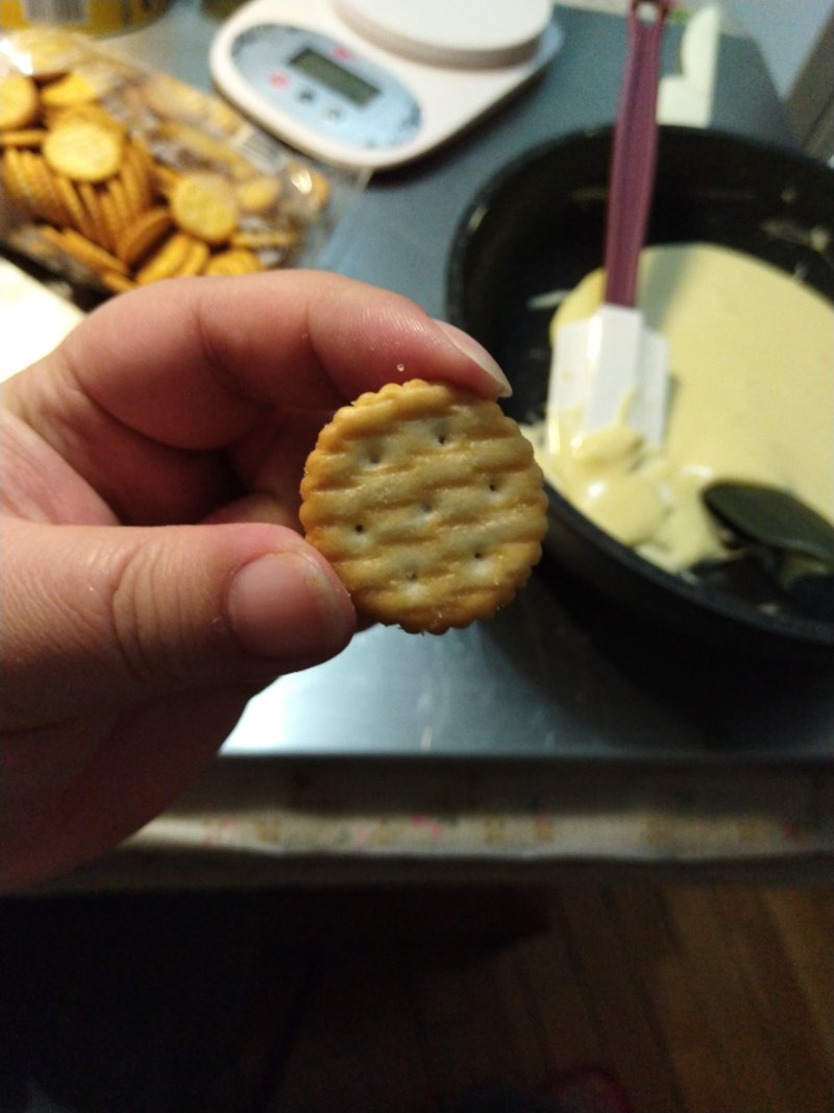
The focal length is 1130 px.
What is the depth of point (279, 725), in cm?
39.9
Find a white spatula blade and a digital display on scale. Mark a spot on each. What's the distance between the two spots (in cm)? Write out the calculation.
White spatula blade: at (612, 371), depth ≈ 46.6 cm
Digital display on scale: at (334, 76), depth ≈ 55.7 cm
Offset in the image plane ≈ 20.2 cm
Depth offset = 55.7 - 46.6 = 9.1 cm
Straight-line distance = sqrt(offset in the image plane^2 + depth offset^2) = sqrt(20.2^2 + 9.1^2) = 22.2 cm
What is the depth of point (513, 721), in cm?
40.8
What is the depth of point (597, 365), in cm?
47.1
